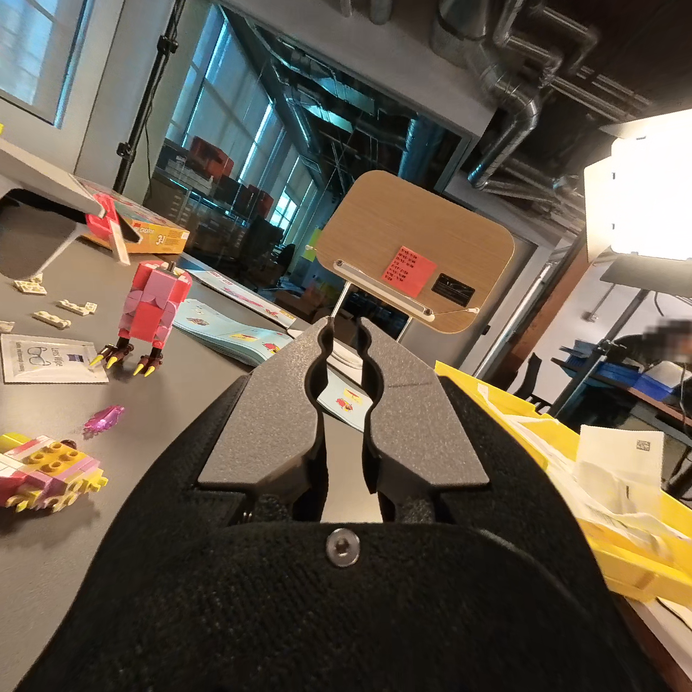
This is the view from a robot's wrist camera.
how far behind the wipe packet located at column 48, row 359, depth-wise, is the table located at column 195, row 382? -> approx. 65mm
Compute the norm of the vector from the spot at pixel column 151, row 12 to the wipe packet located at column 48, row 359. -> approx. 3948mm
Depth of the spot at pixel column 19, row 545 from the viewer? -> approx. 113mm
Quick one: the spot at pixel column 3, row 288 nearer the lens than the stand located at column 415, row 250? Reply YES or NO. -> YES
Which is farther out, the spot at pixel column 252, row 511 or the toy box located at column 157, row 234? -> the toy box located at column 157, row 234
